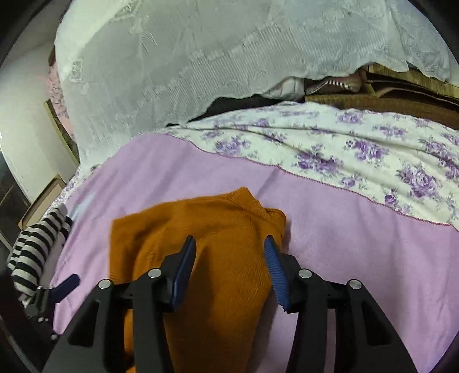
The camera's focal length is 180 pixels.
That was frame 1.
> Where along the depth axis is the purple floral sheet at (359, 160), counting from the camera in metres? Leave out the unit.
0.184
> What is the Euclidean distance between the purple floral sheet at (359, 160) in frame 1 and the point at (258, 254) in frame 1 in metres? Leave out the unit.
0.181
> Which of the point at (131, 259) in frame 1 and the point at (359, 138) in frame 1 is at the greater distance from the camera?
point at (359, 138) in frame 1
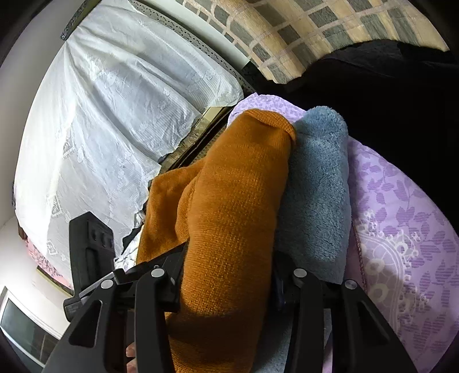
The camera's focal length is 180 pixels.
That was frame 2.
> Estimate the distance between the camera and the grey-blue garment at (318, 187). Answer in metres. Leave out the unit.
0.110
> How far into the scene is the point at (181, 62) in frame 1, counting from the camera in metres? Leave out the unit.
0.415
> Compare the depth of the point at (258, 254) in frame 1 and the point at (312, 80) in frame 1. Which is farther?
point at (312, 80) in frame 1
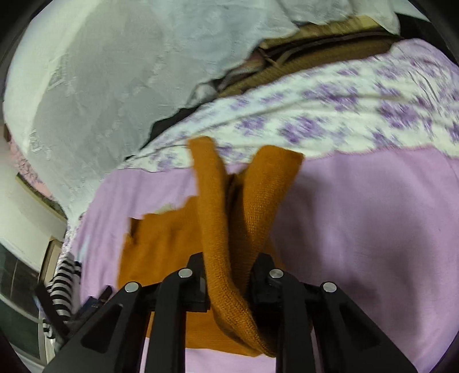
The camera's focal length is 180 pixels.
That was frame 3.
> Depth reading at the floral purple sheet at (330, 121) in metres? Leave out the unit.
0.206
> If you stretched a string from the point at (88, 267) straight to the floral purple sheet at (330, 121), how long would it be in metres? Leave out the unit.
0.630
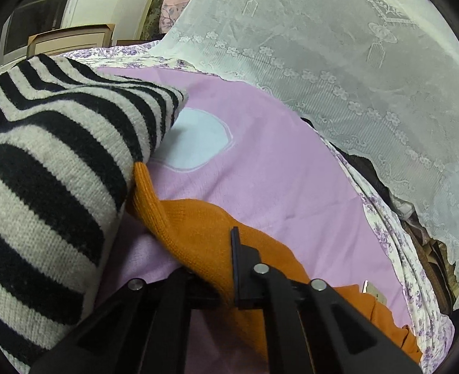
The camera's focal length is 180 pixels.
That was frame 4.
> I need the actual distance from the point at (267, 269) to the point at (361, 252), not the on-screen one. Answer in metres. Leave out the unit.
0.256
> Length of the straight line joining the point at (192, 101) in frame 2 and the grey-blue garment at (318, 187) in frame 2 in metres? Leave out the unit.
0.636
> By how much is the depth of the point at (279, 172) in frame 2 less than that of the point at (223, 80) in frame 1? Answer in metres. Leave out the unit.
0.329
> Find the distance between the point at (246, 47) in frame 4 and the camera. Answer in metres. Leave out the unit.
0.501
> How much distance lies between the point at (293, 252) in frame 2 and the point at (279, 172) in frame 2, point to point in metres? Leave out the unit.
0.050
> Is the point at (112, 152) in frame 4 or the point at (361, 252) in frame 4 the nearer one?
point at (112, 152) in frame 4
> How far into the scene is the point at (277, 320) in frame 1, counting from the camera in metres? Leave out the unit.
0.105
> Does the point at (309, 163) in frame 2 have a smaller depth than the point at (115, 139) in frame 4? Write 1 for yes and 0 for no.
0
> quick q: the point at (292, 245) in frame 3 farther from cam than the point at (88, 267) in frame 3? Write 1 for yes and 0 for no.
0
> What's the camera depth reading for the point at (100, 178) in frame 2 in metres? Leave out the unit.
0.670
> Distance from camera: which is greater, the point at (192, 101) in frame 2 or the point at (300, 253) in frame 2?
point at (192, 101) in frame 2
